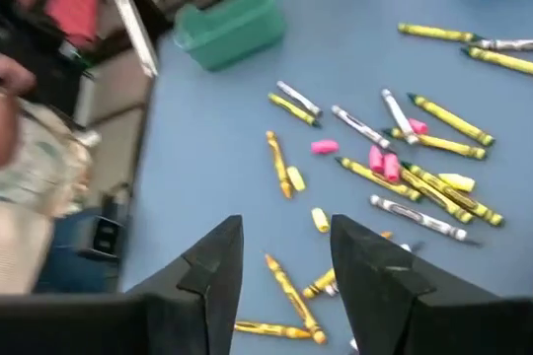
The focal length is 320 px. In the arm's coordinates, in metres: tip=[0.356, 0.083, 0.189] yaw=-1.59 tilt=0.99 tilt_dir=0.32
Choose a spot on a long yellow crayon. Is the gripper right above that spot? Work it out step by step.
Long yellow crayon: at (435, 109)
Going straight down, the gripper lands at: (380, 315)
Gap right in the picture ≈ 0.084 m
Gap up in the picture ≈ 0.174 m
Picture right, in the arm's axes = (cos(yaw), sin(yaw)) = (cos(-1.59), sin(-1.59)) = (-0.019, -1.000)
Picture up, in the arm's axes = (-sin(yaw), cos(yaw)) = (1.000, -0.019)
Move = gap right × picture right + gap up × picture up = 0.084 × (-0.019, -1.000) + 0.174 × (1.000, -0.019) = (0.172, -0.087) m
New position = tip + move = (0.356, 0.083) + (0.172, -0.087) = (0.528, -0.004) m
Distance to move = √(0.172² + (-0.087)²) = 0.193 m
Lined up (within 0.02 m)? 0.193 ≥ 0.02, so no
